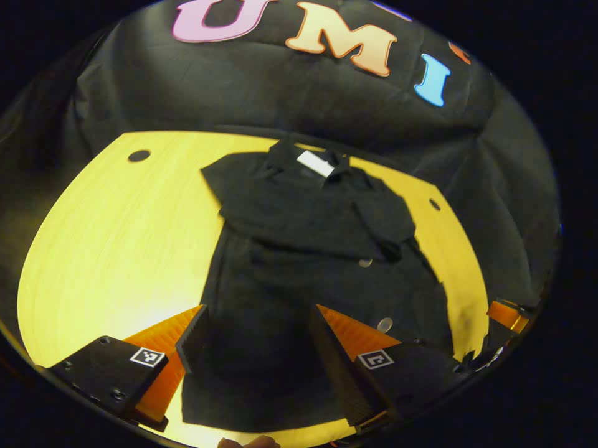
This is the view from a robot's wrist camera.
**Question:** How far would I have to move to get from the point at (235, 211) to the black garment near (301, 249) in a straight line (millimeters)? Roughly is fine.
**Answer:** 107 millimeters

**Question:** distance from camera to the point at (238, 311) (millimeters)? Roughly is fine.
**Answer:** 172 millimeters

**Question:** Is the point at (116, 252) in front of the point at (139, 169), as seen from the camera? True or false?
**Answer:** true

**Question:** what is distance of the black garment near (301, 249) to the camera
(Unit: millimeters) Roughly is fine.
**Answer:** 241 millimeters

